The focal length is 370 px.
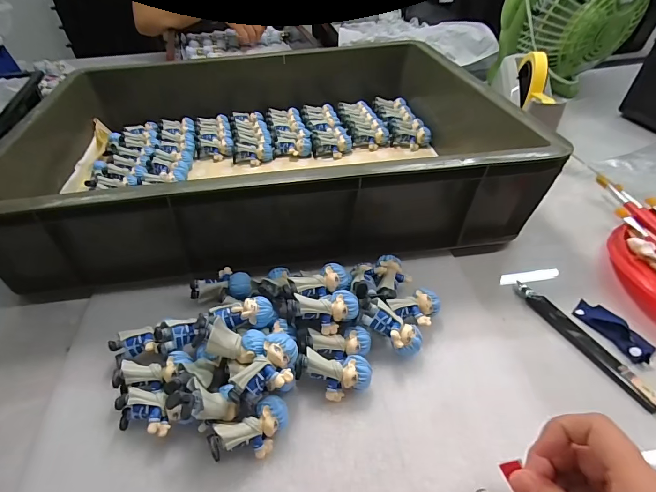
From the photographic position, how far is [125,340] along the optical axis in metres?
0.310

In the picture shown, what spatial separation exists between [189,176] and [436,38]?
1.908 ft

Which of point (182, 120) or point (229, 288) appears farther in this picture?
point (182, 120)

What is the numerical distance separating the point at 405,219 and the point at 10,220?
0.414 meters

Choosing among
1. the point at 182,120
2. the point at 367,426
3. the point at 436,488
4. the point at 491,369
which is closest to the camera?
the point at 436,488

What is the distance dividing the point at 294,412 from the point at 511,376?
18.8 cm

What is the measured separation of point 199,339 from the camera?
275mm

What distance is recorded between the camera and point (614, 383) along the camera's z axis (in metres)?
0.335

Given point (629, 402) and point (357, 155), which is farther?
point (357, 155)

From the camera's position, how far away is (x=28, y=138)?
0.419 meters

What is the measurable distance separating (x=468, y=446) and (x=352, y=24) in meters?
1.143

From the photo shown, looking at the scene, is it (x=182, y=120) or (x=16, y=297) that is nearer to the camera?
(x=16, y=297)

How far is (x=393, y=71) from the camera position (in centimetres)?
69.4

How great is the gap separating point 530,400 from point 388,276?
6.00 inches

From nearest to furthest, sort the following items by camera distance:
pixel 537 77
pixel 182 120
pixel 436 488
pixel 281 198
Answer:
pixel 436 488
pixel 281 198
pixel 537 77
pixel 182 120

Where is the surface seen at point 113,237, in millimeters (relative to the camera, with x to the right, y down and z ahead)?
(-236, -10, 378)

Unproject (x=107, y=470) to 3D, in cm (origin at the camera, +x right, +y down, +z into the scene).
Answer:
(-16.8, 17.1, 26.3)

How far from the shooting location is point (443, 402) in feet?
1.040

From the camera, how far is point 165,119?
64.0cm

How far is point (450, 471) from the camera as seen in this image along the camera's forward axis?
0.279 metres

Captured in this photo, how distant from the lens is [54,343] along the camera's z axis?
336mm

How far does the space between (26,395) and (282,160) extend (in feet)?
1.446

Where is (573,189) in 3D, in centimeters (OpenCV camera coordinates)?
(32.6, -7.6, 53.9)
